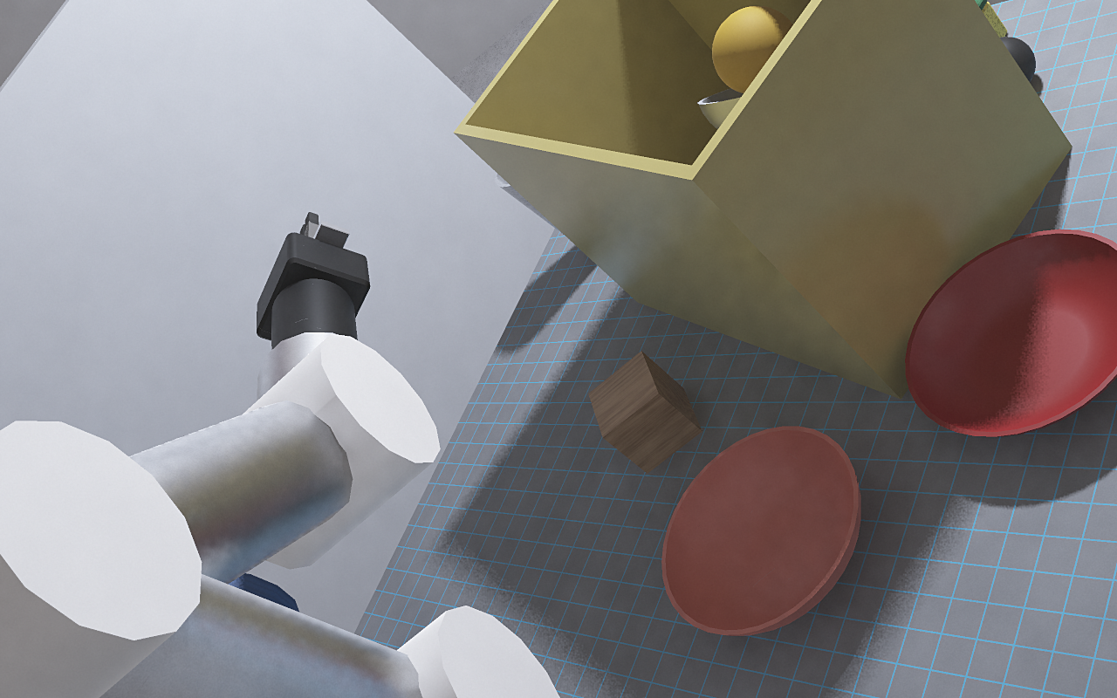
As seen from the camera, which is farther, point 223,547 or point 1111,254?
point 1111,254

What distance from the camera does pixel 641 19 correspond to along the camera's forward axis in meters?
0.935

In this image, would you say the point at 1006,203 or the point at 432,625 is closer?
the point at 432,625

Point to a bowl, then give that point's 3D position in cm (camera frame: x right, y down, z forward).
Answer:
(1018, 335), at (27.1, -0.8, 71.5)

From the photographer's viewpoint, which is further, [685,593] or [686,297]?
[686,297]

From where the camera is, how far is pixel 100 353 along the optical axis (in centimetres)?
107.3

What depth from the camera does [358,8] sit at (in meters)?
1.258

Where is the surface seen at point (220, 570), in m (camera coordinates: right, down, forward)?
(-0.144, 0.094, 0.516)

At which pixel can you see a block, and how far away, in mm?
(644, 413), 842 mm

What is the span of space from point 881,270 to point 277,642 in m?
0.419

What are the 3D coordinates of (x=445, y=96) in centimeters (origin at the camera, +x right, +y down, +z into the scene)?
(-12.4, -27.6, 132.7)

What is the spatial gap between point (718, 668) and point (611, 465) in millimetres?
214

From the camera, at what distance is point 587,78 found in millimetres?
924

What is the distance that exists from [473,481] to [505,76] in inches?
13.33

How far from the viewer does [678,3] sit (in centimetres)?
93.7

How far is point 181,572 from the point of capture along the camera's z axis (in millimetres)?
437

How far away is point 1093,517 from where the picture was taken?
2.041ft

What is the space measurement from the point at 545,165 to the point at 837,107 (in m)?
0.208

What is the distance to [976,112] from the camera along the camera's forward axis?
0.728 m
